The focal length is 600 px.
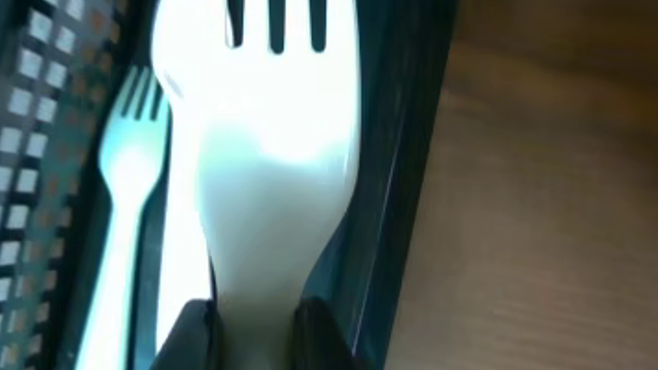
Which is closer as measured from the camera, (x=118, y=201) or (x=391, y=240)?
(x=391, y=240)

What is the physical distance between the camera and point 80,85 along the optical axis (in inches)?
8.15

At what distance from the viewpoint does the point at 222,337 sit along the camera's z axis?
8.6 centimetres

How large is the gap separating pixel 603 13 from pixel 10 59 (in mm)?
216

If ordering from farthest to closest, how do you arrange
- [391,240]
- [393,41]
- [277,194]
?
[393,41], [391,240], [277,194]

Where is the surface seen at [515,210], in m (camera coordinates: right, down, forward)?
(0.069, 0.009, 0.238)

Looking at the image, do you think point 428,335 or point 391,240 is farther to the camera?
point 428,335

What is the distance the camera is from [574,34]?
0.785ft

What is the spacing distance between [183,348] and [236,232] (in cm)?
1.7

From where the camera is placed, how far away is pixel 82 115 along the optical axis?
212 mm

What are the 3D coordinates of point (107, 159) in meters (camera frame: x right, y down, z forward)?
(-0.086, -0.010, 0.224)

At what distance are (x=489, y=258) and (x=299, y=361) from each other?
0.17 m

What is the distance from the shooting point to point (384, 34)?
228 millimetres

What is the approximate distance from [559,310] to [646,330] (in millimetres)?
30

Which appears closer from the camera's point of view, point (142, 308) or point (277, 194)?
point (277, 194)

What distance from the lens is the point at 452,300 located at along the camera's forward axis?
23.7cm

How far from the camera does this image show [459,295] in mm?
237

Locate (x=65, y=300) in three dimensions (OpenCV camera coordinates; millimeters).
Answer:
(-103, 46, 228)

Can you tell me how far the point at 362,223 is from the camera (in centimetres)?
21.4

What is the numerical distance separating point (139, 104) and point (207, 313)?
6.12 inches

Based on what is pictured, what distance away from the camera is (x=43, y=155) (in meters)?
0.20

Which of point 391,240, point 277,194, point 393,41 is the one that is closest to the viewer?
point 277,194

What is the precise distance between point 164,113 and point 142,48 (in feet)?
0.10
